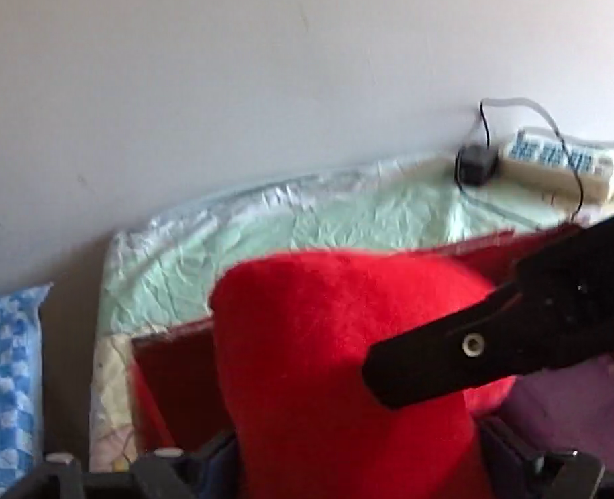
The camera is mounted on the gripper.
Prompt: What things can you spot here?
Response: I can see a fuzzy red object, a dark red open box, a crinkled pale green table cover, a power strip with a black adapter and cable, and a blue checked item at the left.

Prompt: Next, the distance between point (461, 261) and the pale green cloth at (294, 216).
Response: The 3D distance between point (461, 261) and the pale green cloth at (294, 216) comes to 12.8 inches.

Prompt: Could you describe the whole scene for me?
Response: A black gripper is next to a soft red object, in front of an open dark red box. Behind it is a surface with a wrinkled pale green cover against a plain light wall. Some electrical gear sits at the back right, and a blue and white checked item shows at the left edge.

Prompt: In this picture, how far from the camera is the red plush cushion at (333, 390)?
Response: The distance from the camera to the red plush cushion at (333, 390) comes out to 4.7 inches.

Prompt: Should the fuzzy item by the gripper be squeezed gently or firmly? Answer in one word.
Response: Gently

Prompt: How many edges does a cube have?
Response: A cube has twelve edges.

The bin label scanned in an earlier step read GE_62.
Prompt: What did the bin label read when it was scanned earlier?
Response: The bin label read GE_62.

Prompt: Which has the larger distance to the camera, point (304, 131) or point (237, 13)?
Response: Looking at point (304, 131) and point (237, 13), the one further back is point (304, 131).

